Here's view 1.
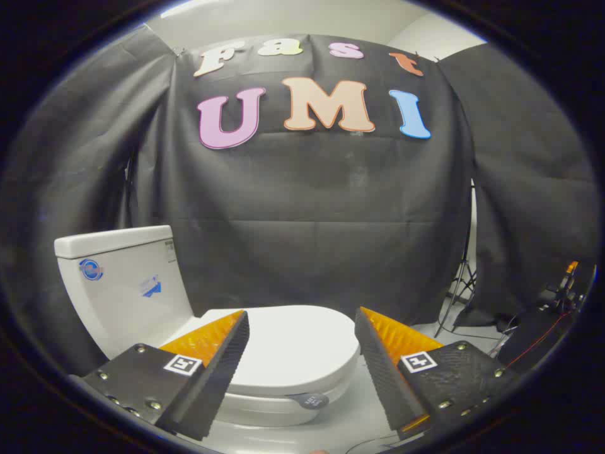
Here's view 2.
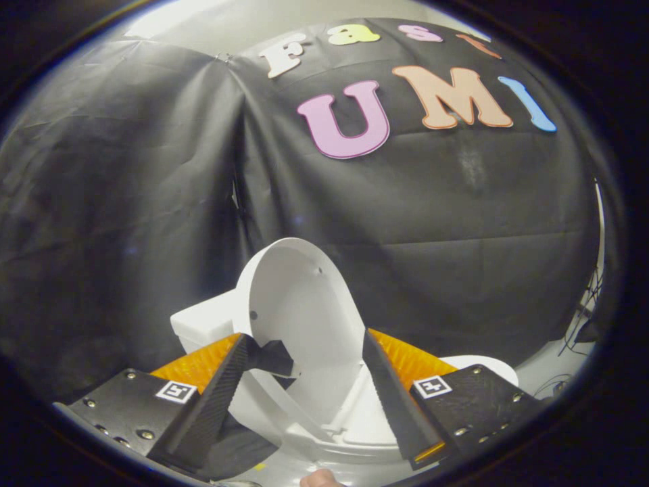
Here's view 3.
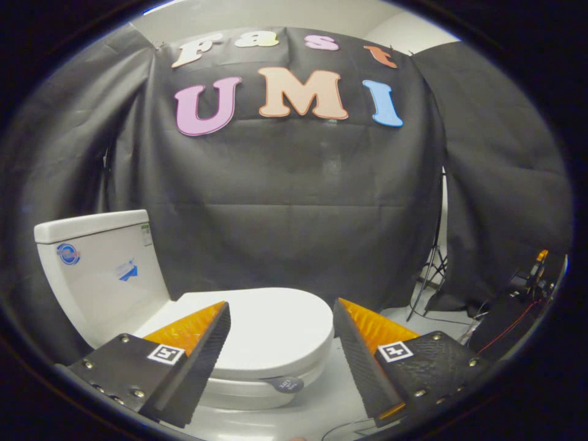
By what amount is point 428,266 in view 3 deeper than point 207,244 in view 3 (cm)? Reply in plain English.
Roughly 13.6 cm farther from the camera.

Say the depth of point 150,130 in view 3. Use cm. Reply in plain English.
Estimated at 66.1 cm.

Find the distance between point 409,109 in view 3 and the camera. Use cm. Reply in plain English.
The depth is 70.1 cm.

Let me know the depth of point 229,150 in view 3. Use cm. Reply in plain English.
That's 71.1 cm.

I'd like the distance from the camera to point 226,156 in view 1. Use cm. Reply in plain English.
It's about 74.7 cm away.

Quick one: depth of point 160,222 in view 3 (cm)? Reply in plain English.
Point 160,222 in view 3 sits about 72.0 cm away.

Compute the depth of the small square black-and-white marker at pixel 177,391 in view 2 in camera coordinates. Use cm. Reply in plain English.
It's 5.6 cm away.

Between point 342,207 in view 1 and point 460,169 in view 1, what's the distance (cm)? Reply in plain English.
roughly 62.2 cm

